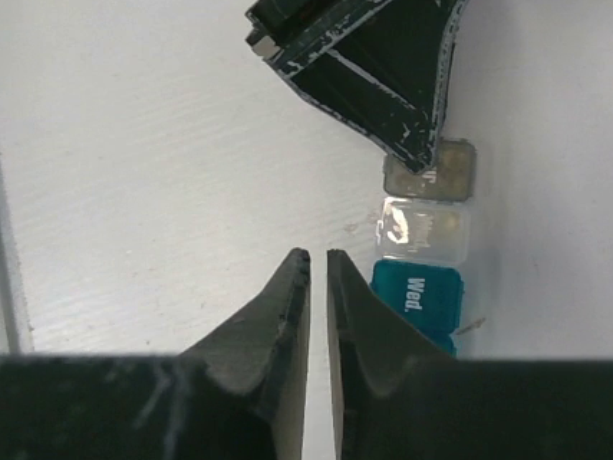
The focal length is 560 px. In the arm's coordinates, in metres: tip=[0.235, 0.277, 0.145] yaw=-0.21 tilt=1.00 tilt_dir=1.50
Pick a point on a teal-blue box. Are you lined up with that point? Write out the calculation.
Teal-blue box: pixel (422, 292)
Going straight down, the gripper lands at: (375, 259)
Gap right in the image: about 0.024 m
Gap up in the image: about -0.014 m
Image right, in the arm's axes = (cos(yaw), sin(yaw)) = (cos(-0.21), sin(-0.21)) = (0.978, -0.208)
Image up, in the arm's axes = (-sin(yaw), cos(yaw)) = (0.208, 0.978)
Move = gap right * image right + gap up * image up = 0.024 * (0.978, -0.208) + (-0.014) * (0.208, 0.978) = (0.021, -0.019) m
Target = tip + move = (0.235, 0.277) + (0.021, -0.019) = (0.256, 0.258) m
Length of the move = sqrt(0.021^2 + (-0.019)^2) = 0.028 m
Lined up (within 0.02 m)? 0.028 >= 0.02, so no
